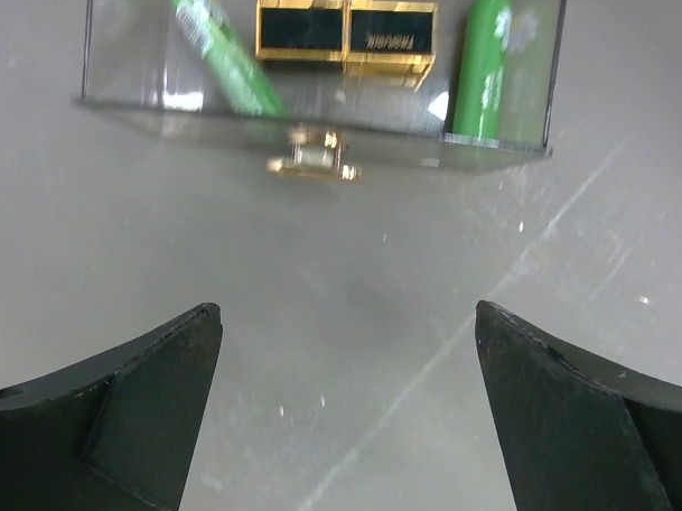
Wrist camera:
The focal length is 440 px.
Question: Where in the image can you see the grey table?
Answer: (113, 245)

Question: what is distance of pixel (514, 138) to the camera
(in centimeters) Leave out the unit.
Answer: 20.9

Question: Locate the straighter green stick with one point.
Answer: (479, 72)

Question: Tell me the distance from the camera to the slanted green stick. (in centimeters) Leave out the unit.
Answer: 18.6

